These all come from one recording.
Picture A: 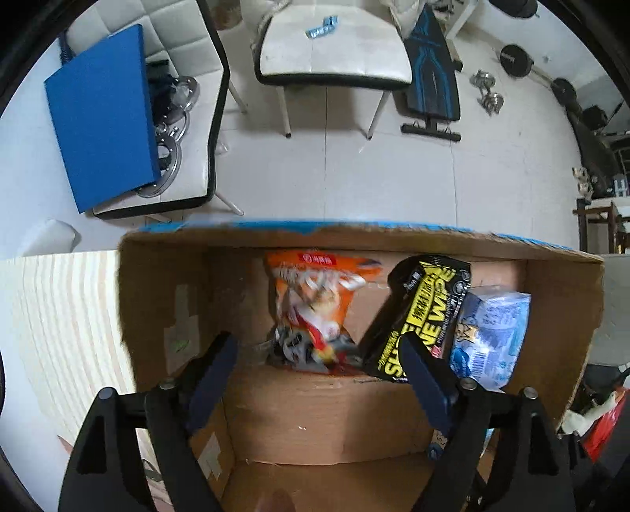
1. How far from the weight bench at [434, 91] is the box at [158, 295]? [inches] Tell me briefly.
roughly 45 in
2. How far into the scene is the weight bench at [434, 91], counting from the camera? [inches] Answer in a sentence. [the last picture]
It's roughly 28 in from the lens.
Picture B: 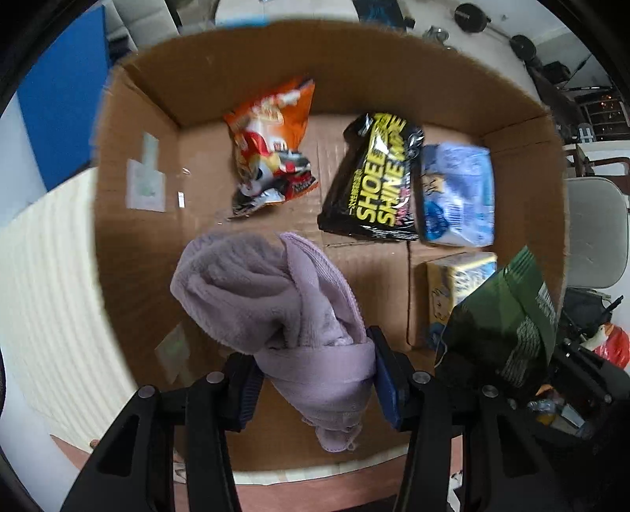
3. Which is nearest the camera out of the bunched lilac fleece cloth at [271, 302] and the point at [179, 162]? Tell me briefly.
The bunched lilac fleece cloth at [271, 302].
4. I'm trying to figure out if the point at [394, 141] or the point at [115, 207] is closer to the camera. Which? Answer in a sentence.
It looks like the point at [115, 207] is nearer.
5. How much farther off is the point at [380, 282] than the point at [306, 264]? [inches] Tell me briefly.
Just about 5 in.
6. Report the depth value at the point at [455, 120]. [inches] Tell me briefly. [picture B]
Estimated at 8 in.
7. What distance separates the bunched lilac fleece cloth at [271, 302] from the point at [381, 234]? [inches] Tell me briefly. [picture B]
Roughly 6 in.
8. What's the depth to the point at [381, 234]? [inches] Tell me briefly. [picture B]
8 in from the camera.
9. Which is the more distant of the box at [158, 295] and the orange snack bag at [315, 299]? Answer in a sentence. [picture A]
That would be the orange snack bag.
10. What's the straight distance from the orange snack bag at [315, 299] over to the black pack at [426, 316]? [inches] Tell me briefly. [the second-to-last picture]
Straight line: 3 in.
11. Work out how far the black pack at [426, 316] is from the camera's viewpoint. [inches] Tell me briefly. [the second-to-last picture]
Roughly 6 in from the viewpoint.
